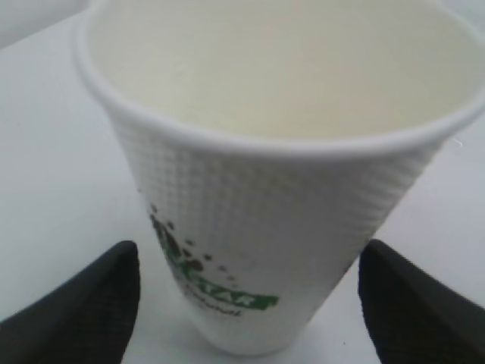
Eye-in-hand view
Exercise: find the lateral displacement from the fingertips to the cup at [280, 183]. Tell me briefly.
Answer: Close to 0.5 cm to the right.
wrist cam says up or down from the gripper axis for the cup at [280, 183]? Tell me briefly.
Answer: Go up to aim at the cup at [280, 183].
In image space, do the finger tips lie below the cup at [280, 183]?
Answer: Yes.
